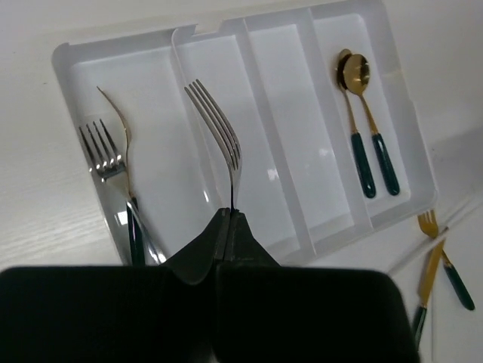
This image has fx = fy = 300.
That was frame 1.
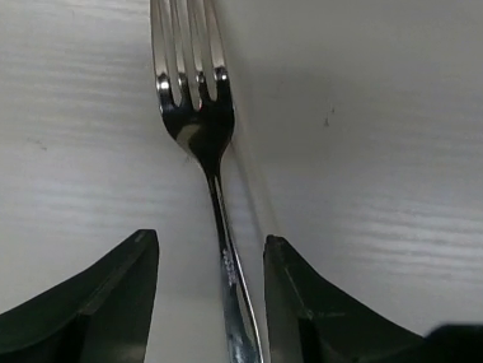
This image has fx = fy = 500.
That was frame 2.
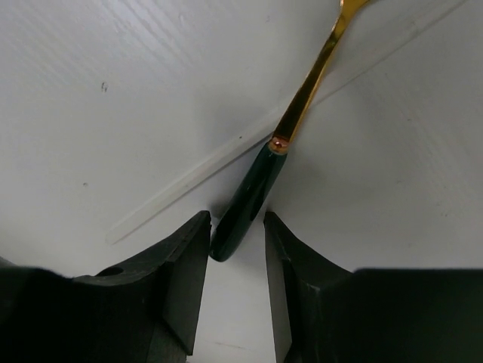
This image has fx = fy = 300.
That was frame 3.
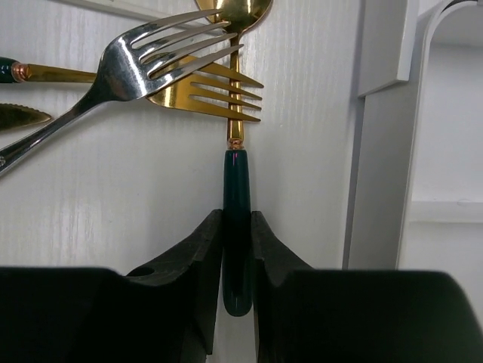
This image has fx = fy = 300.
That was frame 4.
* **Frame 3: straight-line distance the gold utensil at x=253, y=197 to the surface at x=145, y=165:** 5.4 cm
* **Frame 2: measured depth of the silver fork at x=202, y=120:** 16.2 cm
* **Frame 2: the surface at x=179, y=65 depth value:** 16.1 cm
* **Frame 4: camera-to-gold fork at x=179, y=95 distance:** 12.8 cm
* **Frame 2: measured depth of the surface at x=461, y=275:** 20.0 cm
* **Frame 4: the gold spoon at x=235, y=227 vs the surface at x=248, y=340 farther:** the surface at x=248, y=340
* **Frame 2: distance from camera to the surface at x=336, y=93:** 17.1 cm
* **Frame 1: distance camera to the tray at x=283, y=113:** 34.5 cm
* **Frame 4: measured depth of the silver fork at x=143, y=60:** 12.3 cm
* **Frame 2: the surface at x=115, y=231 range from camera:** 18.9 cm
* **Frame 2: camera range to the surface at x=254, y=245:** 19.3 cm
